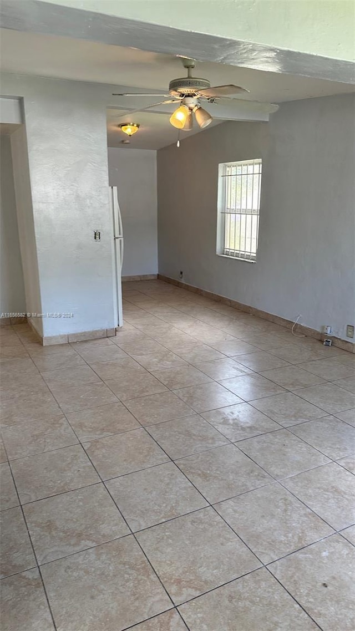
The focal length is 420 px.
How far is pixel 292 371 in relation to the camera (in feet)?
12.3

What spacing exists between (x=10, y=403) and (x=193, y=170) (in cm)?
468

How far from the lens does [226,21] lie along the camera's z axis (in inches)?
60.9

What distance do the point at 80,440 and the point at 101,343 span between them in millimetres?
1891

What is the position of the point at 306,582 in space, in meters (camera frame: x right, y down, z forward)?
(0.51, 1.06, 1.68)

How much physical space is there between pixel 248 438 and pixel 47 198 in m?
2.88

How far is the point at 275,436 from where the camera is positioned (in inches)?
107

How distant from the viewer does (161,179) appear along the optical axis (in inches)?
299

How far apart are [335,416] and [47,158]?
3.33 meters

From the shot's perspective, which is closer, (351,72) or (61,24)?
(61,24)

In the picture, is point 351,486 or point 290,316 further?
point 290,316

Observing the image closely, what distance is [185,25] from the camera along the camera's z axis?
1471mm

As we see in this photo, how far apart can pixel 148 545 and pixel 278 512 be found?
65 cm

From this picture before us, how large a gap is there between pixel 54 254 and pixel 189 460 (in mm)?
2607

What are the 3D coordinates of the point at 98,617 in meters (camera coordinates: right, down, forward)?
(-0.29, 1.10, 1.54)

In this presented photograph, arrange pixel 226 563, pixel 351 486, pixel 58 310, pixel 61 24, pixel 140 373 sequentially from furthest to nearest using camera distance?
1. pixel 58 310
2. pixel 140 373
3. pixel 351 486
4. pixel 226 563
5. pixel 61 24

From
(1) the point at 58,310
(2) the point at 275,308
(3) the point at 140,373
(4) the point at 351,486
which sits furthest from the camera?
(2) the point at 275,308

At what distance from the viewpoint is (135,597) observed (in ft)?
5.29

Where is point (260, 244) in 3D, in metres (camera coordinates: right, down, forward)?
(1.03, -0.88, 5.24)

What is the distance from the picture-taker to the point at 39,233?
4.09 m

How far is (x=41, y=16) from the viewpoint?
136cm

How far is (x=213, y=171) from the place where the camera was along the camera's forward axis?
600cm

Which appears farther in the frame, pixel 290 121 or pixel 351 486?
pixel 290 121
